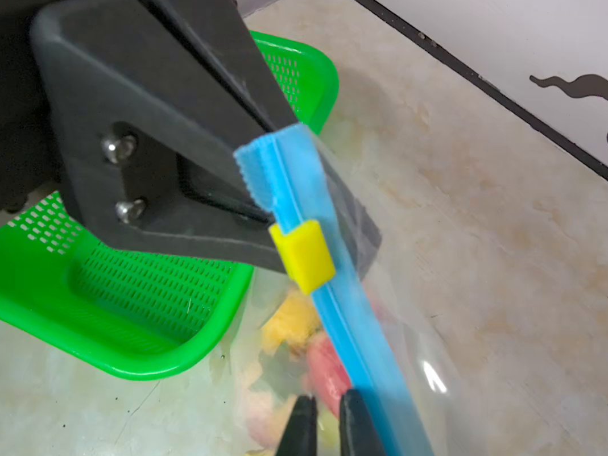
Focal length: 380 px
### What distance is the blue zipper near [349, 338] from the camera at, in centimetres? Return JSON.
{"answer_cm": 8.9}

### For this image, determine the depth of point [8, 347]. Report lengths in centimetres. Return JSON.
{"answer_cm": 42.1}

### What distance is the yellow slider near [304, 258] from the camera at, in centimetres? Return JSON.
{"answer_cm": 8.2}

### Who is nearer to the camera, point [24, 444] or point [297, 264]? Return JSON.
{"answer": "point [297, 264]"}

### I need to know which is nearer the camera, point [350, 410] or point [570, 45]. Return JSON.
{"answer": "point [350, 410]"}

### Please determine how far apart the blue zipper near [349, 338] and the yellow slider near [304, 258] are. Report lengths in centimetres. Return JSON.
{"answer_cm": 2.1}

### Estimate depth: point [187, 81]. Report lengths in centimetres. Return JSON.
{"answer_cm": 8.1}

